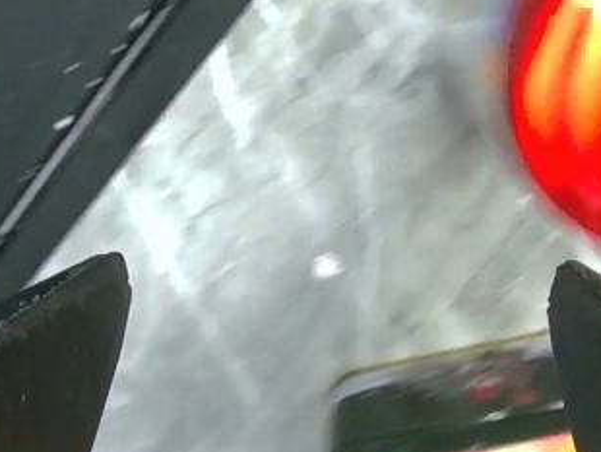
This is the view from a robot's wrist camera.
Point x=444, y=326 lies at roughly 25.9 centimetres from the camera.
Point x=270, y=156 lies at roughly 24.6 centimetres from the camera.
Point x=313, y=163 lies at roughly 24.6 centimetres from the camera.
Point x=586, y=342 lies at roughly 13.0 centimetres from the camera.
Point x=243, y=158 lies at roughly 24.7 centimetres from the camera.
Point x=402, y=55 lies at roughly 23.3 centimetres from the camera.
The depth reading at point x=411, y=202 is 24.7 centimetres.
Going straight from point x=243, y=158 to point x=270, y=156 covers 0.9 centimetres.
